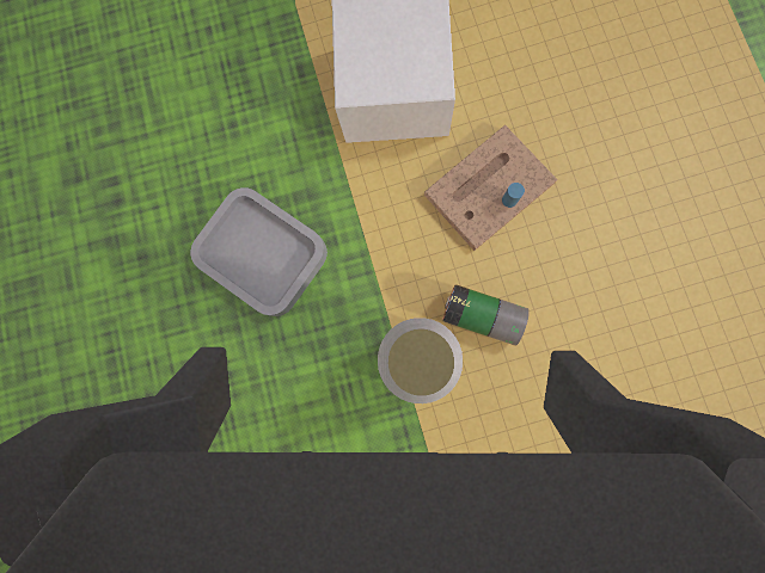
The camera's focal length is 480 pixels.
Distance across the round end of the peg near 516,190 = 1.1 cm
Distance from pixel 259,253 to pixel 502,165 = 18.2 cm
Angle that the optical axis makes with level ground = 82°
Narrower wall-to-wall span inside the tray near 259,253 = 5.5 cm
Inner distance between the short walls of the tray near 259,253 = 7.0 cm
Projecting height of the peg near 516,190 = 2.0 cm
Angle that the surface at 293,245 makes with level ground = 0°
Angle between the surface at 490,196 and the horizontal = 0°
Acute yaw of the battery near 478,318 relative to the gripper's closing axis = 18°
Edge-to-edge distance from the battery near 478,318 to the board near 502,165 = 2.9 cm
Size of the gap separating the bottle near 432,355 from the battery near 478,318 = 0.7 cm
